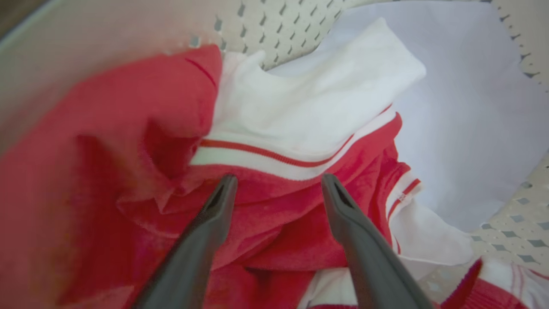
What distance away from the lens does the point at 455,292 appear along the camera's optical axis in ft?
0.350

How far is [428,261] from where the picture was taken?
12.5 cm

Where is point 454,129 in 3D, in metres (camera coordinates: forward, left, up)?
(0.149, -0.133, 0.026)

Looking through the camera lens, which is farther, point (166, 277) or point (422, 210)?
point (422, 210)

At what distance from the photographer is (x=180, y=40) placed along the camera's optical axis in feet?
0.286

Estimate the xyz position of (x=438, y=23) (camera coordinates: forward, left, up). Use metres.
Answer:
(0.126, -0.104, 0.089)

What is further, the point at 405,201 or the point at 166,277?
the point at 405,201

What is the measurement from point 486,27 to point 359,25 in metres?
0.073

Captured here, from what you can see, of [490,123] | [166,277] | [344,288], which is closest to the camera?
[166,277]

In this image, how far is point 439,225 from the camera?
0.137 m

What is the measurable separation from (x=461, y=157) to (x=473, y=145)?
0.011 metres

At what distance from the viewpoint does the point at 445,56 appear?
0.440 ft

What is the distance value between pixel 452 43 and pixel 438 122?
0.054 meters

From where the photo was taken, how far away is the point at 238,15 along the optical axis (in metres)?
0.096

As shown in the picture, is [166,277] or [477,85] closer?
[166,277]

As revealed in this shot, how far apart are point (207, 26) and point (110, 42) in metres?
0.040

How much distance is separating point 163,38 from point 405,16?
147mm

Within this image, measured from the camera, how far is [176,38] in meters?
0.085

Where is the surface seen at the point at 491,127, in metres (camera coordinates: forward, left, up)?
(0.136, -0.149, 0.025)

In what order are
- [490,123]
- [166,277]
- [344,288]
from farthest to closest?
[490,123]
[344,288]
[166,277]

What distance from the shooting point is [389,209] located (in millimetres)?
136

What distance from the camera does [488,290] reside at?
98 mm
